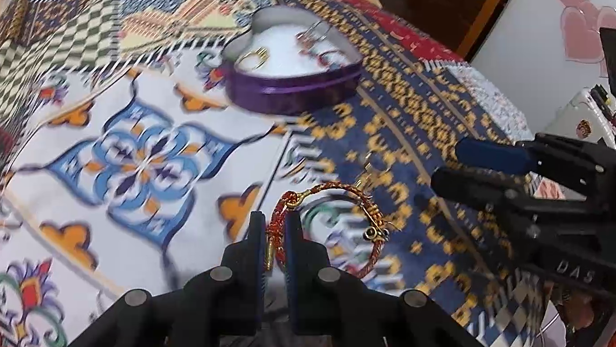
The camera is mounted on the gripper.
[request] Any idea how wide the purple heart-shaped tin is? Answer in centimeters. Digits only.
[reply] 9.8
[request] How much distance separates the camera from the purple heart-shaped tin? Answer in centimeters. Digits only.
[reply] 17.3
